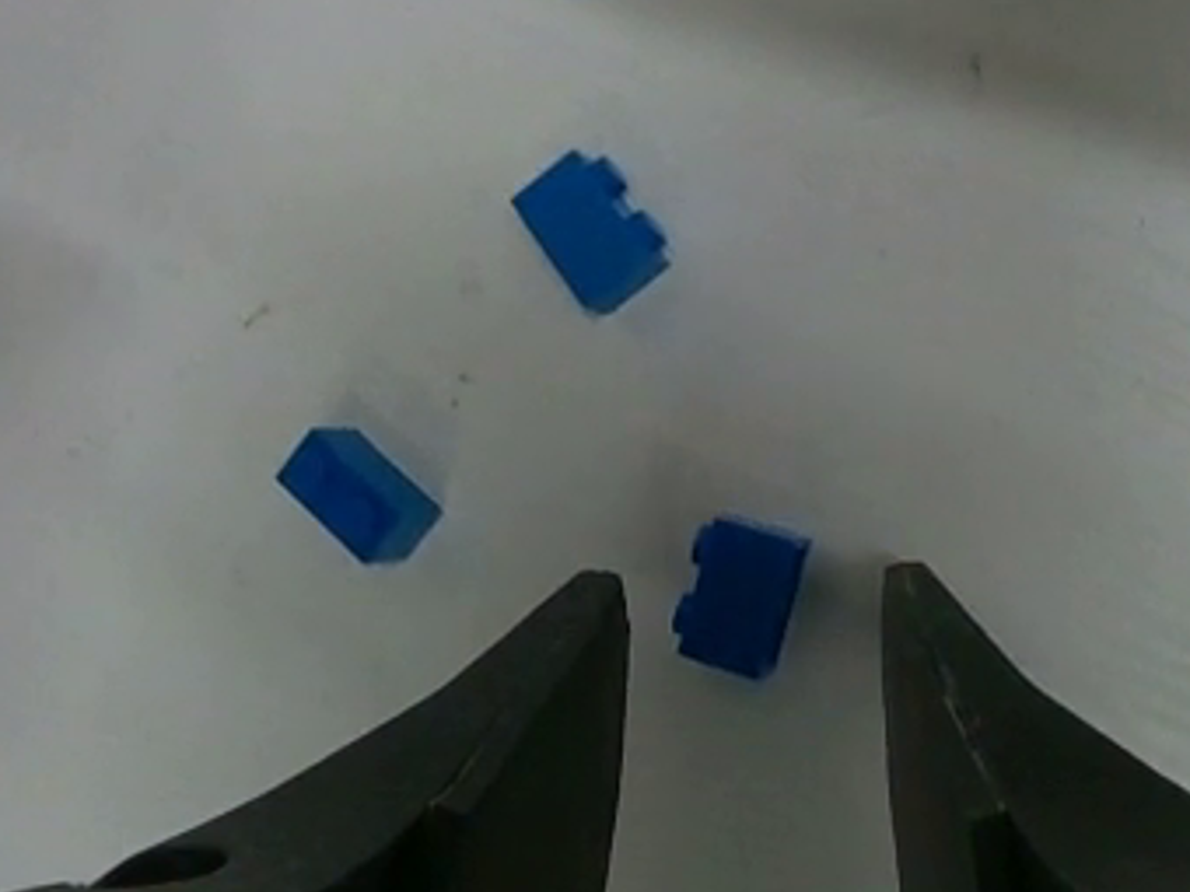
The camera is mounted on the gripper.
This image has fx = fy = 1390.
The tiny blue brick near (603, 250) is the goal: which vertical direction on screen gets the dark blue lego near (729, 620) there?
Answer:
Up.
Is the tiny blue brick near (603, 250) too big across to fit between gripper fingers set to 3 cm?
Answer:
No.
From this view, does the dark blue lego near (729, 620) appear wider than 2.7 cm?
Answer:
No.
